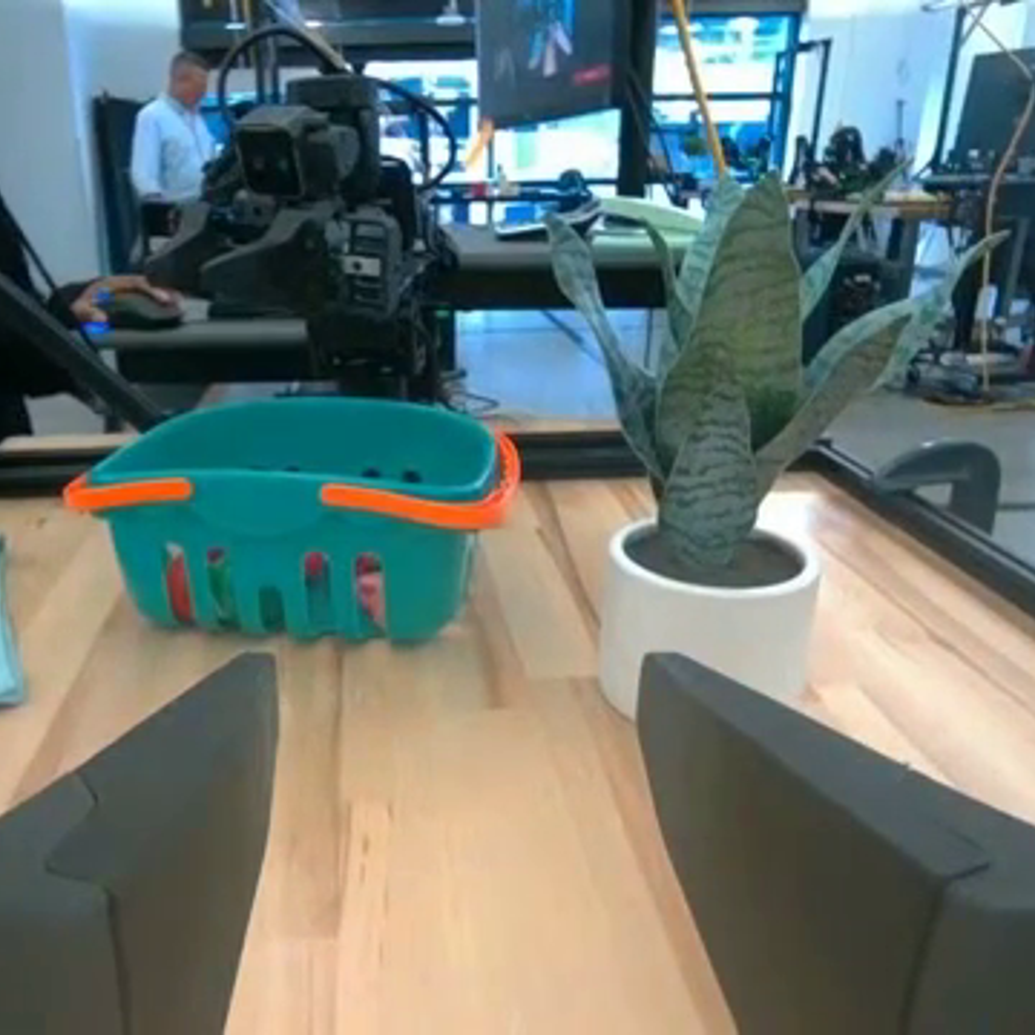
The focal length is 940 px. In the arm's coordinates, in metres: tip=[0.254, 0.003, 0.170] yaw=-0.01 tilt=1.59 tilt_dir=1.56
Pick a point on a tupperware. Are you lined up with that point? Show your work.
Tupperware: at (291, 518)
Where the gripper would land if lowered straight down: below the picture
Error right in the picture: about -0.062 m
Error up in the picture: about 0.342 m
Picture right, in the arm's axes = (cos(yaw), sin(yaw)) = (cos(-0.01), sin(-0.01)) = (1.000, -0.010)
Picture up, in the arm's axes = (-sin(yaw), cos(yaw)) = (0.010, 1.000)
Move = error right * picture right + error up * picture up = -0.062 * (1.000, -0.010) + 0.342 * (0.010, 1.000) = (-0.059, 0.343) m
New position = tip + move = (0.254, 0.003) + (-0.059, 0.343) = (0.195, 0.346) m
Length of the move = sqrt((-0.059)^2 + 0.343^2) = 0.348 m
Lined up (within 0.02 m)? 0.348 >= 0.02, so no
